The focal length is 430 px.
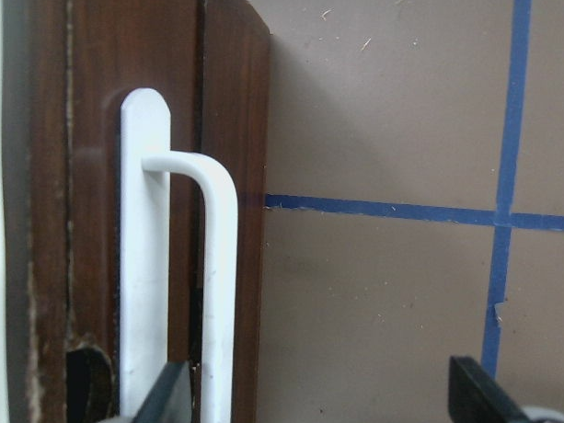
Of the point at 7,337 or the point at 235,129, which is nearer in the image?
the point at 7,337

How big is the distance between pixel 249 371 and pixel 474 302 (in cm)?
16.1

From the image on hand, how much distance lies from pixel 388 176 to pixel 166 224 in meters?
0.174

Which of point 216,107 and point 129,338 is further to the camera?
point 216,107

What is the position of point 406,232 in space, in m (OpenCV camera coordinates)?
(0.085, 0.014, 0.289)

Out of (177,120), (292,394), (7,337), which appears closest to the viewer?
(7,337)

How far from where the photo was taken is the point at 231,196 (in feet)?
0.483

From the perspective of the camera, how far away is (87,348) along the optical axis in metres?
0.136

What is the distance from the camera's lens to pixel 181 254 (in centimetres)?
18.9

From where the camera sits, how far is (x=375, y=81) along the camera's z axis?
286 mm

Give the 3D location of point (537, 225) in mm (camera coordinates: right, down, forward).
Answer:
(162, 9, 267)

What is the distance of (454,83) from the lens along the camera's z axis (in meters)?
0.273

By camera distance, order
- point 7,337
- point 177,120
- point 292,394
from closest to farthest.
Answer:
point 7,337 < point 177,120 < point 292,394

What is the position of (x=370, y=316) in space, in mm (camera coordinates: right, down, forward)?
(62, 74, 300)

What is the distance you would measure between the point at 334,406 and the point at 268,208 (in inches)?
6.06

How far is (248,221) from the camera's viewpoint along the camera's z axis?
274 millimetres

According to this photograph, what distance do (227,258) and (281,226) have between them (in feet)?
0.548

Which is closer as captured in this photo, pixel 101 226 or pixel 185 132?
pixel 101 226

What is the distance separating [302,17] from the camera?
11.59 inches

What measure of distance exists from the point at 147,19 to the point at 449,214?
0.216 m

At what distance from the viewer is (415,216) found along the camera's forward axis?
11.27 inches

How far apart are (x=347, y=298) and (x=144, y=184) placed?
19.5 cm

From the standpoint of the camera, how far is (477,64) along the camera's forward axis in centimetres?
26.8
